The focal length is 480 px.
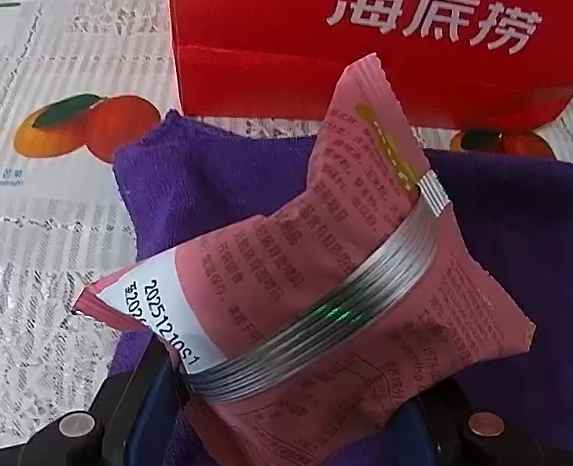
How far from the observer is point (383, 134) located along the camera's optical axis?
0.306 ft

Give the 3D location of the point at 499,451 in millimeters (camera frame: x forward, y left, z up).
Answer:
(68, -35, -36)

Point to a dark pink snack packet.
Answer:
(312, 293)

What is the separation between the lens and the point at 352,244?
0.275 ft

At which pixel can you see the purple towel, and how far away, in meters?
(540,214), 0.227 meters

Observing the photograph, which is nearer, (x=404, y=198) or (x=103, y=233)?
(x=404, y=198)

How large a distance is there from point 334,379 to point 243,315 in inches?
0.81

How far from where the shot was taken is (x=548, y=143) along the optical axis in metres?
0.282

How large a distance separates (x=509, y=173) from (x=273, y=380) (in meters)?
0.179

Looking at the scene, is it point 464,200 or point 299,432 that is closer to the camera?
point 299,432

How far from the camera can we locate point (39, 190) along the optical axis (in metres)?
0.216

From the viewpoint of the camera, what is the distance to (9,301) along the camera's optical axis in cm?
18.8

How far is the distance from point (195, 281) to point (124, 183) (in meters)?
0.123

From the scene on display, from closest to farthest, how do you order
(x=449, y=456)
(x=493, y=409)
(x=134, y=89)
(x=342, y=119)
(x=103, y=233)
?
(x=449, y=456), (x=342, y=119), (x=493, y=409), (x=103, y=233), (x=134, y=89)

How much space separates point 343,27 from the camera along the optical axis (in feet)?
0.626

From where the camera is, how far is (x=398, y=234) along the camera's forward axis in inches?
3.37

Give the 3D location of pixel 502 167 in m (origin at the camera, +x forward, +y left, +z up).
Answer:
(0.215, -0.105, 0.031)

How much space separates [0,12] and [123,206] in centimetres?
19.8

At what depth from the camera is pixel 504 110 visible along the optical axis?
245 millimetres
